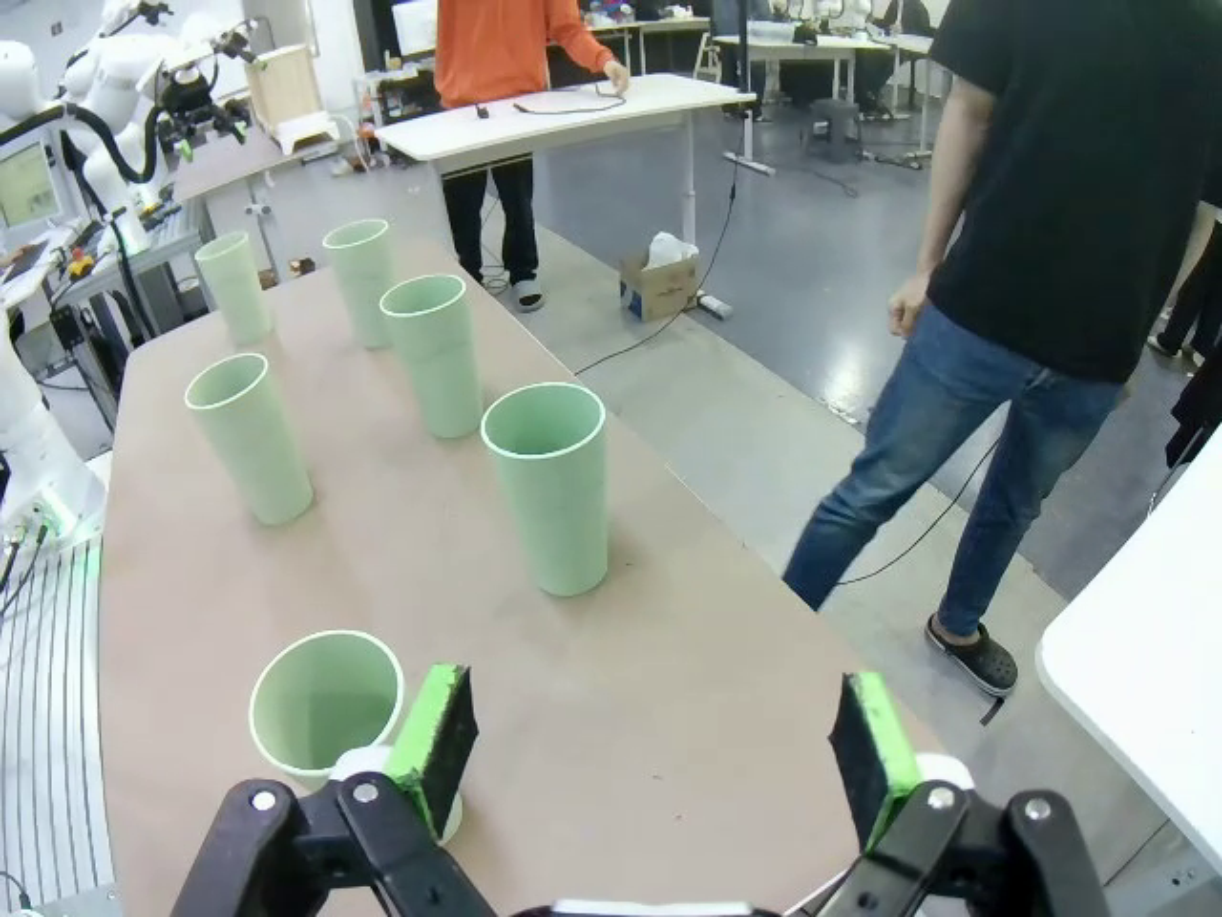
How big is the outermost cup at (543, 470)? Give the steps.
Real size ~ 17.0 cm
Endpoints: (542, 385), (546, 591)
Size in pixels = sqrt((546 - 542)**2 + (591 - 385)**2) = 206 px
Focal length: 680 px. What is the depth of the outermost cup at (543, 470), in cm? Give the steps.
Depth = focal length * real size / size in pixels = 680 * 17.0 / 206 = 56.1 cm
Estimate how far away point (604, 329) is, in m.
2.698
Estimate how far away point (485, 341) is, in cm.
89.4
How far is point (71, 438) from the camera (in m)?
2.117
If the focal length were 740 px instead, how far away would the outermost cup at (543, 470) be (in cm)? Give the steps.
Depth = focal length * real size / size in pixels = 740 * 17.0 / 206 = 61.1 cm
